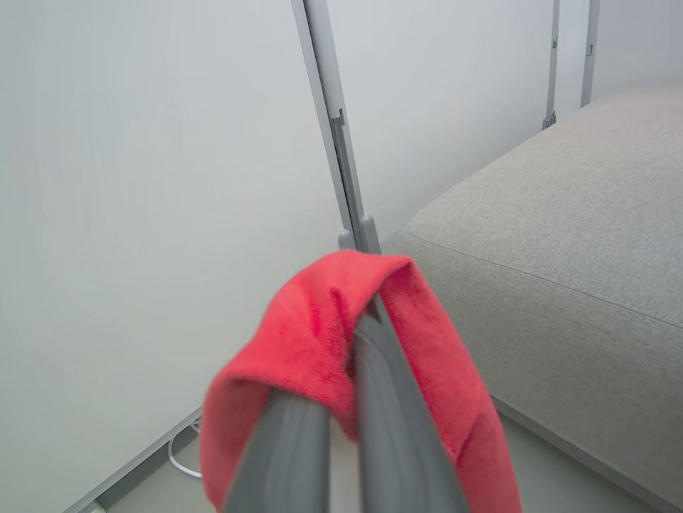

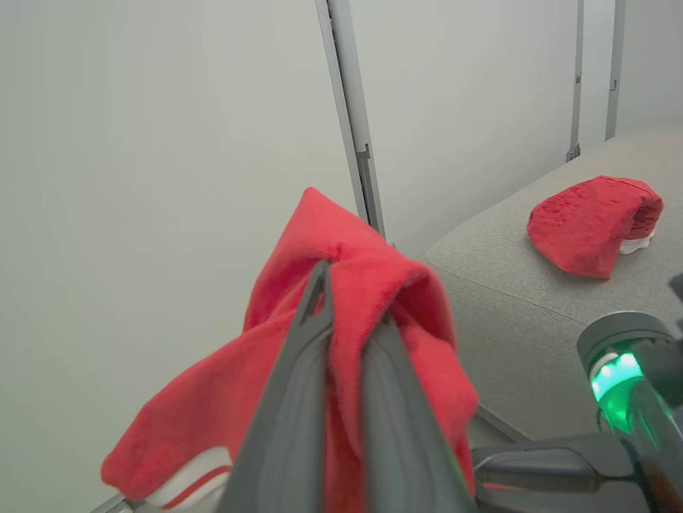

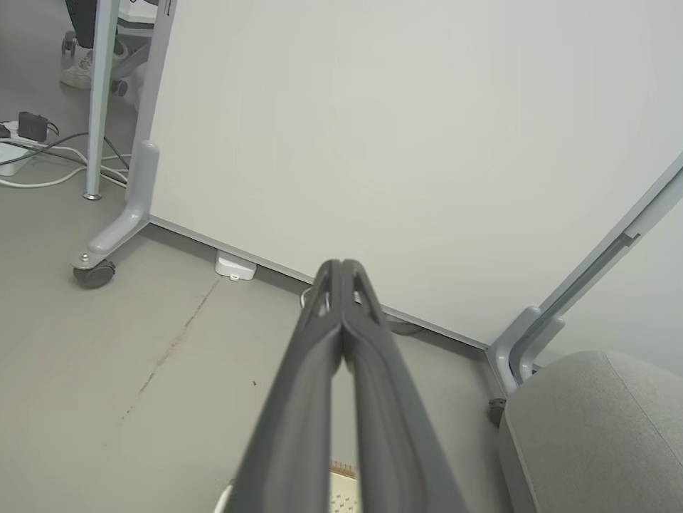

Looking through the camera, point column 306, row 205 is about 0.743 m away.
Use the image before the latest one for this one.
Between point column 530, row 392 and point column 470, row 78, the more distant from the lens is point column 470, row 78.
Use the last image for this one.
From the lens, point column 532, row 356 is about 0.919 m away.
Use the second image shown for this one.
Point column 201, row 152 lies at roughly 0.572 m from the camera.
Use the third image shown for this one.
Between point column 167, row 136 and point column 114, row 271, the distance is 0.284 m.
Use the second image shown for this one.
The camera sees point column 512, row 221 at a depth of 0.591 m.
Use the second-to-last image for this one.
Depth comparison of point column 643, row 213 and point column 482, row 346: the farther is point column 482, row 346.
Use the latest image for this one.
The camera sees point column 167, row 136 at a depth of 0.686 m.
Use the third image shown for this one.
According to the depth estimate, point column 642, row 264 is 0.755 m from the camera.
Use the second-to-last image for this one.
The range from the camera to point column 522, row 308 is 0.449 m.
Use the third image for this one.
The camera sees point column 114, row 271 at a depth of 0.683 m.
